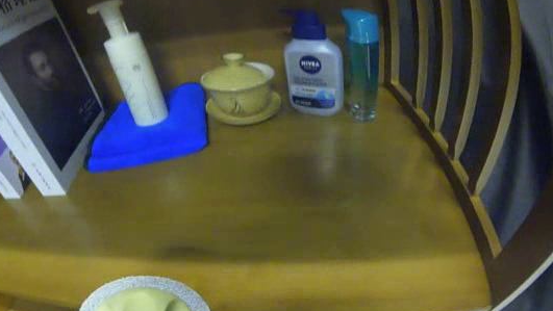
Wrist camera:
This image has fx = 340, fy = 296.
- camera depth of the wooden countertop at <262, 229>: 27 cm
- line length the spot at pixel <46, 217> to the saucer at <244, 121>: 24 cm
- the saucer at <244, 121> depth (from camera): 38 cm
